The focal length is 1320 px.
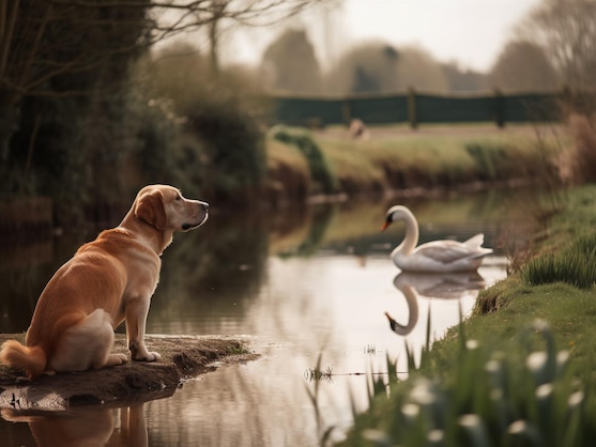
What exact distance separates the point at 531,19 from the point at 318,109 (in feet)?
36.1

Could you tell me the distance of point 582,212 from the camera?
1685 centimetres

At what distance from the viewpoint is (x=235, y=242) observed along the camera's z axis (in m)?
22.8

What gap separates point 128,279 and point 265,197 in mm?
25300

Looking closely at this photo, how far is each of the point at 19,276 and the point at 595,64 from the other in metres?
15.2

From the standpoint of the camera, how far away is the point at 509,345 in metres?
6.71

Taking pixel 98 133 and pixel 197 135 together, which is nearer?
pixel 98 133

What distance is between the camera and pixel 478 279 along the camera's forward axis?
15.6m

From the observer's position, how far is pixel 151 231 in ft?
30.8

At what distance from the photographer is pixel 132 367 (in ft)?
29.5

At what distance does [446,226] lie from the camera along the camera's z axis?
80.6 feet

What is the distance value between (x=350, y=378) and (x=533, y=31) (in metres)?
57.5

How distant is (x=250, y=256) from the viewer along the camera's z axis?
2012cm

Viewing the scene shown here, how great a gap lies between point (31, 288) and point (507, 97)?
4840 cm

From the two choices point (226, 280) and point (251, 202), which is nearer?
point (226, 280)

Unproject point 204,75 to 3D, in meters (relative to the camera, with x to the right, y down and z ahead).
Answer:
(-2.30, -3.66, 32.61)

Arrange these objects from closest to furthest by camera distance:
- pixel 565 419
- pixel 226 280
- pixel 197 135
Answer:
pixel 565 419
pixel 226 280
pixel 197 135

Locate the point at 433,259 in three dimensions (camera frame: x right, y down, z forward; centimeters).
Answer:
(167, 44, 1629)

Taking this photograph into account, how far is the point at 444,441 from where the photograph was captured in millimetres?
5195

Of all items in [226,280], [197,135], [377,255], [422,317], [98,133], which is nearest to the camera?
[422,317]

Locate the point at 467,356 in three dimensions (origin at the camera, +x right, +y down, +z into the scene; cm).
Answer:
(72, 56, 561)

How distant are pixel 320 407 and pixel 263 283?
7.83 meters
